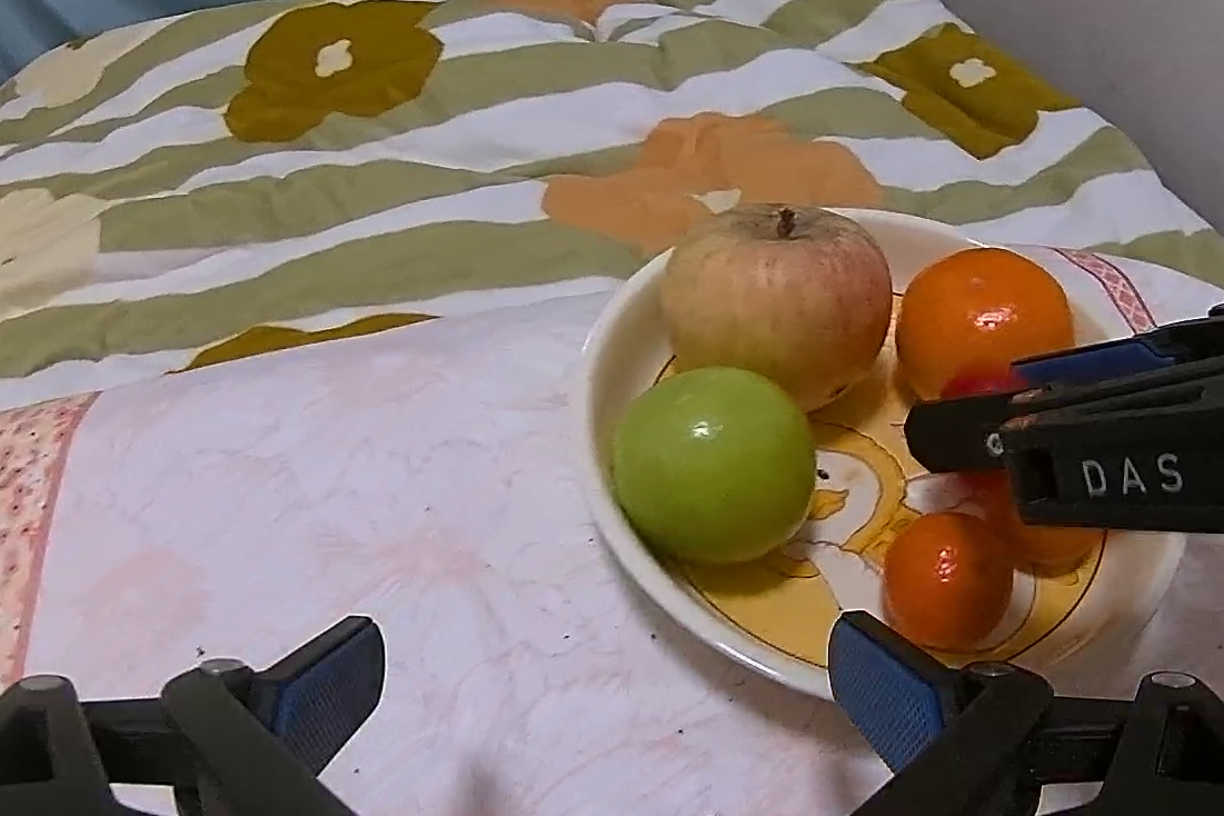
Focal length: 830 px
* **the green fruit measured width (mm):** 55
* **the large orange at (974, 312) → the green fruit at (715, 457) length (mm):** 105
